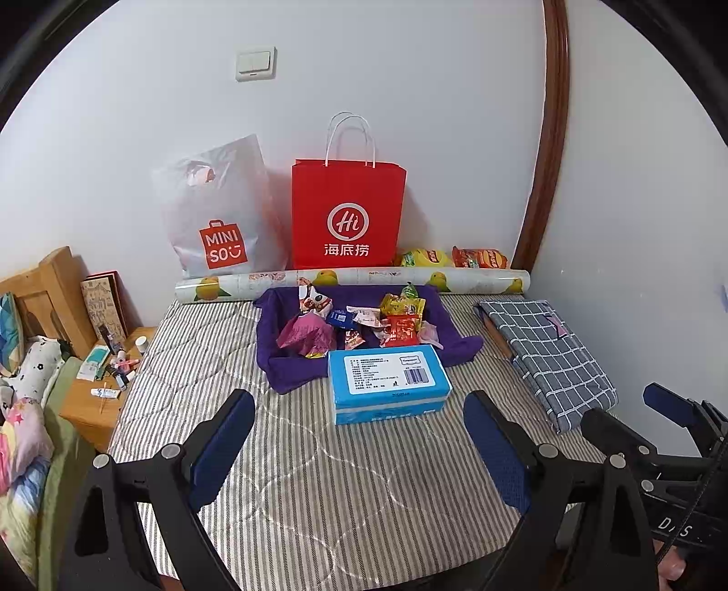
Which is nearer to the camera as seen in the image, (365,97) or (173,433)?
(173,433)

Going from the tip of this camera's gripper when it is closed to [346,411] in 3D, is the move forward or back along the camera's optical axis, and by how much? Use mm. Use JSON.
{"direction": "forward", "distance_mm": 204}

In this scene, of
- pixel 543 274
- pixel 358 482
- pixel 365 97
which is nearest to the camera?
pixel 358 482

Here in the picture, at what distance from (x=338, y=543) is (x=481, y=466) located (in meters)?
0.210

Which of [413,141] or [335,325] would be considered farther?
[413,141]

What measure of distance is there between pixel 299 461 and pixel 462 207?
2.333ft

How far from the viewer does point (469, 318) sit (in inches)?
22.81

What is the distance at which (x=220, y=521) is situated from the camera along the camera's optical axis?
0.734ft

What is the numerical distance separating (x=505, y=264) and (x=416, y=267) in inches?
12.70

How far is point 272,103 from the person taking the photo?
1.512 ft

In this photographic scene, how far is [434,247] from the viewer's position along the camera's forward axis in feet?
2.480

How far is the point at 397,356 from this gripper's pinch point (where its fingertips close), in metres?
0.263

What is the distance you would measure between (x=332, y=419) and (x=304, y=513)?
0.455 feet

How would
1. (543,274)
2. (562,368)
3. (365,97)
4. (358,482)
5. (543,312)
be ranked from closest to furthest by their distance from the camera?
(358,482) → (562,368) → (365,97) → (543,312) → (543,274)

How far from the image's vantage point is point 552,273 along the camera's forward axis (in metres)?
0.694

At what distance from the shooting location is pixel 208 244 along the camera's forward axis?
496 mm

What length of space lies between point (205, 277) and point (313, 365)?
1.069 feet

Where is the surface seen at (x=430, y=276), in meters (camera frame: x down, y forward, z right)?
(-0.086, 0.598, 0.156)

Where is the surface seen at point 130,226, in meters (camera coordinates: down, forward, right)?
(-0.240, 0.536, -0.615)

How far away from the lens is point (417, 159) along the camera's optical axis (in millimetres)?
600

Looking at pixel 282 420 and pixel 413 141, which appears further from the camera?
pixel 413 141

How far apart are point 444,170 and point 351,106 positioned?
287 mm

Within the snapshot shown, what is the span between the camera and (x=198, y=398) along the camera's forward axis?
1.172ft

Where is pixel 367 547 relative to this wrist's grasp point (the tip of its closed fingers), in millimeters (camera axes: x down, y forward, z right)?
(216, 94, 9)

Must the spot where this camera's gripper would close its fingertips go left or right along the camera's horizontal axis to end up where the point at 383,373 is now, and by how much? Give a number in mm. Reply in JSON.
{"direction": "right", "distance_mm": 32}

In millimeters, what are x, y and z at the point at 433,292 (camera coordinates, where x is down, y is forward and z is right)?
(-47, 569, 156)

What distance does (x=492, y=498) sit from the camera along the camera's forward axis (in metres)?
0.269
